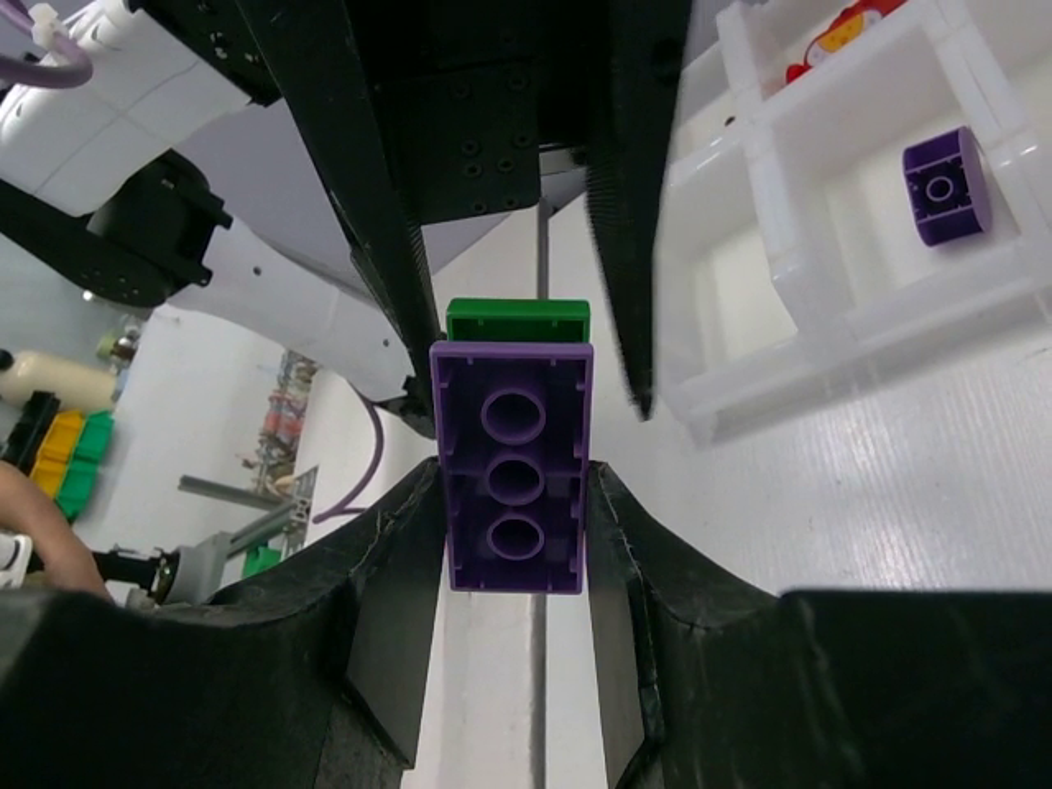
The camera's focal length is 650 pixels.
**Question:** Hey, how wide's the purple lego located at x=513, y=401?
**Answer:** approx. 3.0 cm

